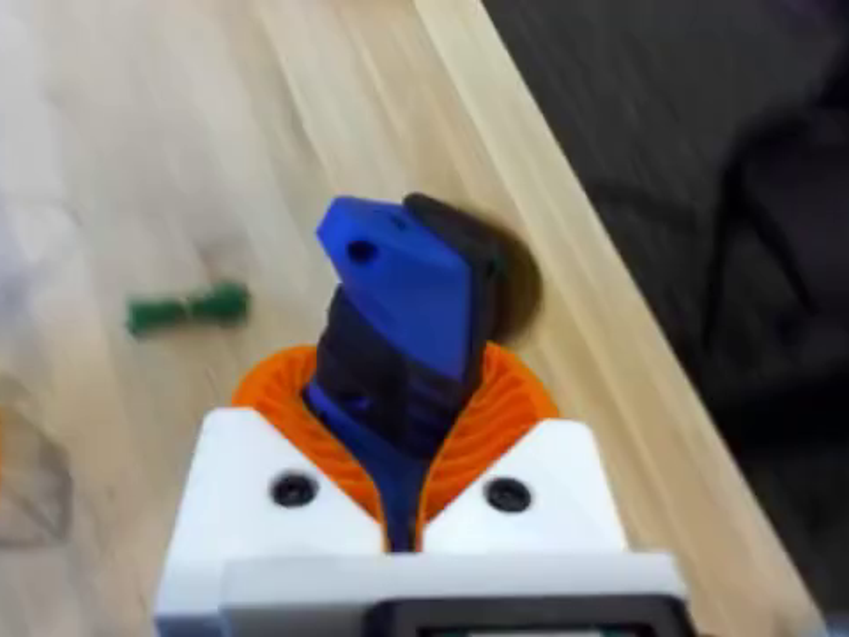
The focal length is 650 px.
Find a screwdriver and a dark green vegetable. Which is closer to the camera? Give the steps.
Screwdriver: pixel (400, 319), depth: about 15.7 cm
Dark green vegetable: pixel (186, 310), depth: about 53.6 cm
Comparison: 15.7 < 53.6
Closer to the camera: screwdriver
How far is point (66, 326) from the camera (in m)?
0.53
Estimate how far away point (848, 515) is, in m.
1.50
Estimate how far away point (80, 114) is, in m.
0.59
